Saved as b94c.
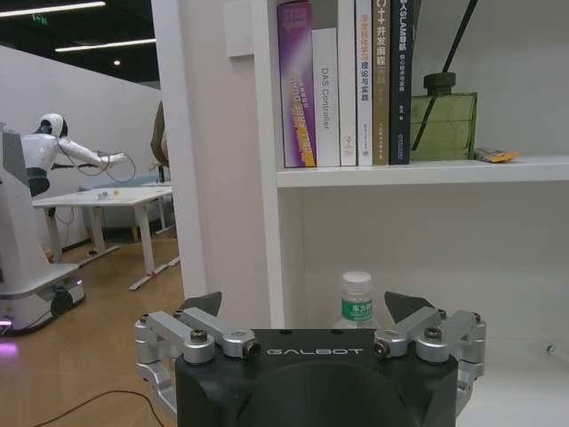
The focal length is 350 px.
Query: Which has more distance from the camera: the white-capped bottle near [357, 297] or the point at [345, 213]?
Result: point at [345, 213]
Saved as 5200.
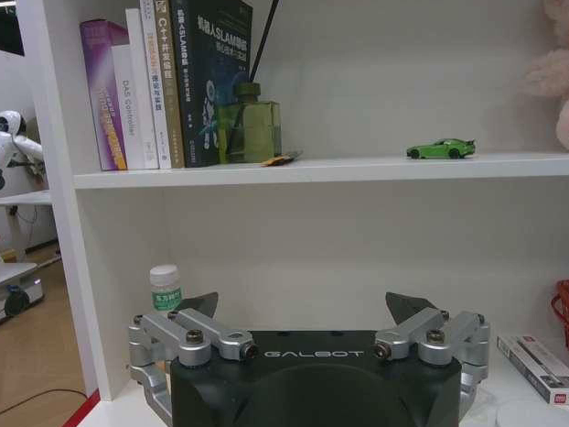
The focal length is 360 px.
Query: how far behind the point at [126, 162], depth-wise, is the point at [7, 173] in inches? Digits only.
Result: 117.3
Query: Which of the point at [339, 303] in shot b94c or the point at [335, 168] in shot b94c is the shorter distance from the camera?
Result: point at [335, 168] in shot b94c
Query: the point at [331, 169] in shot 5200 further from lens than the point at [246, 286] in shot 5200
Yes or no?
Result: No
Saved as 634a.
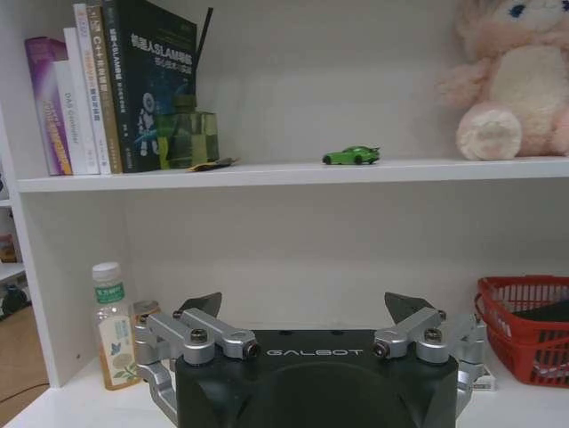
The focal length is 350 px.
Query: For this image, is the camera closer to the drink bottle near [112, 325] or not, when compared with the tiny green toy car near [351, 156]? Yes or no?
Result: No
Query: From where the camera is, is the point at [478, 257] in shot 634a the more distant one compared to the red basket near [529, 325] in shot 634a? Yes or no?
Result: Yes
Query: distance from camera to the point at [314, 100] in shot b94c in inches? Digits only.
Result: 17.6
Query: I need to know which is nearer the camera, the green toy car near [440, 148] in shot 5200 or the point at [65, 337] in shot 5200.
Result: green toy car near [440, 148] in shot 5200
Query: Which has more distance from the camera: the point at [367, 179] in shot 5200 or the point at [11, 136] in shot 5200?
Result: point at [11, 136] in shot 5200
